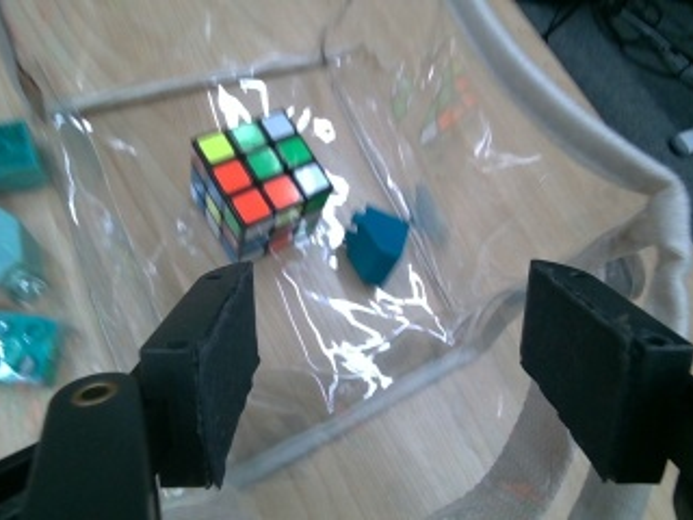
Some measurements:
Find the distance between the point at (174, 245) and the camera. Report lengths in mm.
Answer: Around 275 millimetres.
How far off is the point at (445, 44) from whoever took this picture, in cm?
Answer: Somewhere near 39.8 centimetres.
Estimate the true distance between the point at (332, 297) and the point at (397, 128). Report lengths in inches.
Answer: Close to 5.6 inches.
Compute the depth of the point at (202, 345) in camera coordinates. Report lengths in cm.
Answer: It's 6.8 centimetres away.
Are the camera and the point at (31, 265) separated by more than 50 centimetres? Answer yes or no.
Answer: No
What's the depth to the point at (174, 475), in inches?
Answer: Estimated at 2.8 inches.
